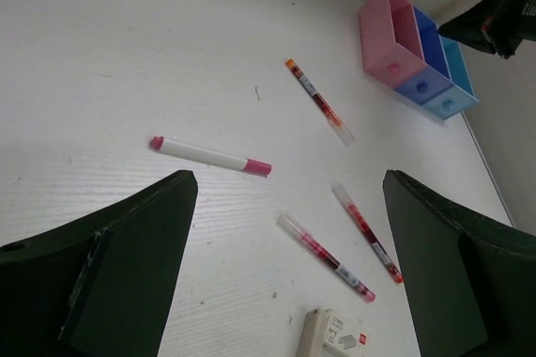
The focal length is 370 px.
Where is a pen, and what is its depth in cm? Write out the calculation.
Location: (339, 190)
Endpoints: (335, 185), (400, 282)
Apparent size = √((400 - 335)² + (282 - 185)²) = 117 px
Physical size ≈ 13.9 cm
Depth = focal length · physical size / apparent size = 370 · 13.9 / 117 = 44.0 cm
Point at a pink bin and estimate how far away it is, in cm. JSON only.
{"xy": [390, 42], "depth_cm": 58.0}
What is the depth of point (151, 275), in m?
0.102
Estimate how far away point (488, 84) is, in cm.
81.6
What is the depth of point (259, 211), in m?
0.363
